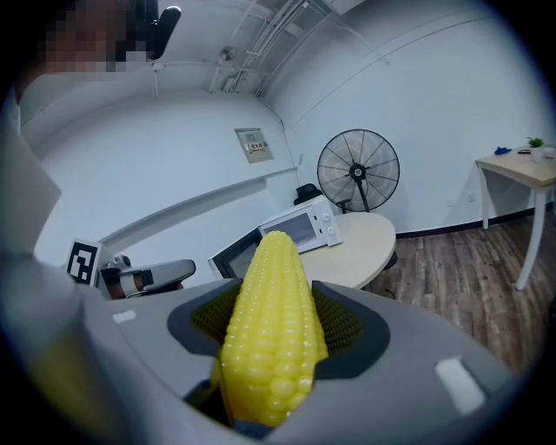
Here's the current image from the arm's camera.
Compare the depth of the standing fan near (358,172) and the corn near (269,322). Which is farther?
standing fan
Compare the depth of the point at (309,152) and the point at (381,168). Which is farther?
point at (309,152)
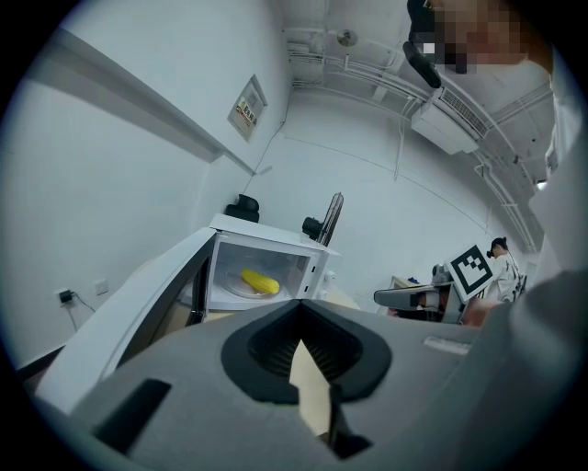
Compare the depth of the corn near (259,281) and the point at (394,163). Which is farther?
point at (394,163)
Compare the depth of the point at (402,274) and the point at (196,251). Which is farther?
point at (402,274)
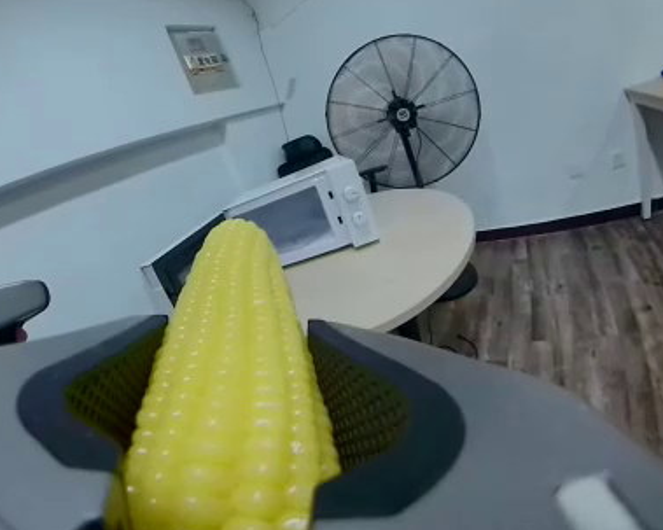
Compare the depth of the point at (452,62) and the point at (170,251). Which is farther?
point at (452,62)
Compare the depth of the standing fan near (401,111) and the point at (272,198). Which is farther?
standing fan near (401,111)
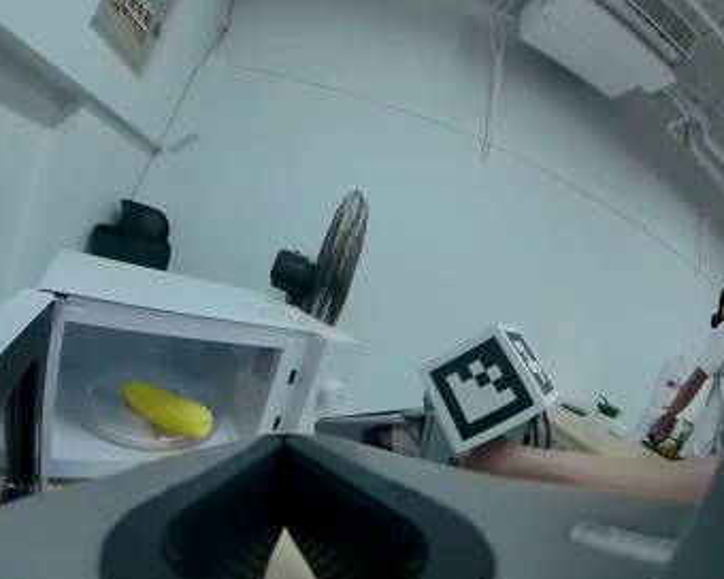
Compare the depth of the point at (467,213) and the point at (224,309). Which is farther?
point at (467,213)
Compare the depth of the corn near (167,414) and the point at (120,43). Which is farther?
point at (120,43)
